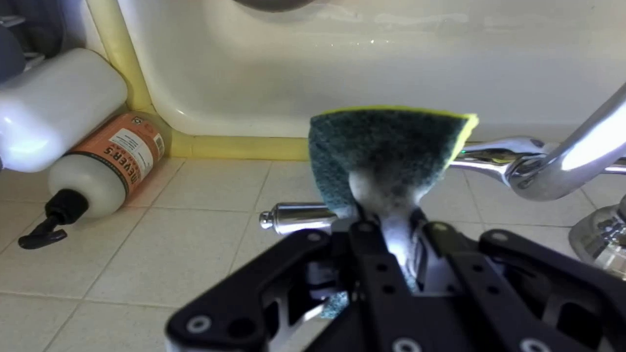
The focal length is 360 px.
The estimated distance from the spout located at x=582, y=151 to the tap handle located at x=301, y=219 is 6.2 inches.
Looking through the camera, point x=456, y=318 is about 3.5 inches away.
Seen from the camera, the spout located at x=582, y=151 lies at a depth of 7.6 inches.
